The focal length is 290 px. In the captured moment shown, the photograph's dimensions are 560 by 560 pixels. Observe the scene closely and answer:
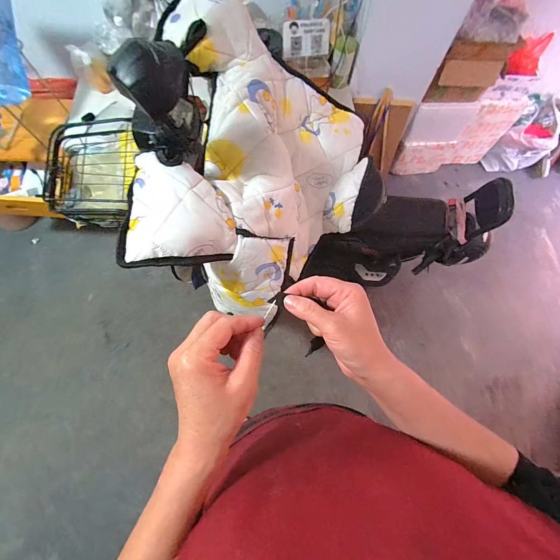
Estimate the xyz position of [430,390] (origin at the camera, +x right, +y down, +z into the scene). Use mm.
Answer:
(156, 115, 305)

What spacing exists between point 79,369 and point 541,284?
2.603 meters

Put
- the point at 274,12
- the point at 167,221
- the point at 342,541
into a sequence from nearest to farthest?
the point at 342,541
the point at 167,221
the point at 274,12

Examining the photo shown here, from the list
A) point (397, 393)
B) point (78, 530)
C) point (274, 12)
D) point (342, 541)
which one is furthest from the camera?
point (274, 12)

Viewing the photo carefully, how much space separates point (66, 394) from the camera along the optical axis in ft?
4.539

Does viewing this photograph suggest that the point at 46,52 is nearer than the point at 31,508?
No

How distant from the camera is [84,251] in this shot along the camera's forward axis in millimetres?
1666

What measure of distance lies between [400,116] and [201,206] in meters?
1.418

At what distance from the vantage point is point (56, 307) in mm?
1620

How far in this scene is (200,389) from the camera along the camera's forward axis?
24.1 centimetres

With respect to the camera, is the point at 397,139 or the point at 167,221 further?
the point at 397,139

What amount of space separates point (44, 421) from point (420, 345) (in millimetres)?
1856

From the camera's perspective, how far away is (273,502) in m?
0.231

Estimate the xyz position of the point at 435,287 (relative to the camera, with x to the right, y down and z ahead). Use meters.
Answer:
(0.857, 0.042, 1.613)

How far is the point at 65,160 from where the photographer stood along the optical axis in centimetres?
100.2

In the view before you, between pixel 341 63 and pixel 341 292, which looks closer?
pixel 341 292

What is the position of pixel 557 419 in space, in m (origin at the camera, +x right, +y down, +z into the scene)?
(1.356, 0.682, 1.436)

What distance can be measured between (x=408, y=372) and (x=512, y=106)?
204.9cm

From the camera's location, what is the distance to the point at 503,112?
5.438 ft

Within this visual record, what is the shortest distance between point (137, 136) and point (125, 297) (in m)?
1.087

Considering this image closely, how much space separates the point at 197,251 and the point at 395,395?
44.7 cm

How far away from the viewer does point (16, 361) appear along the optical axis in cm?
149.2

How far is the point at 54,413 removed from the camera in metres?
1.366
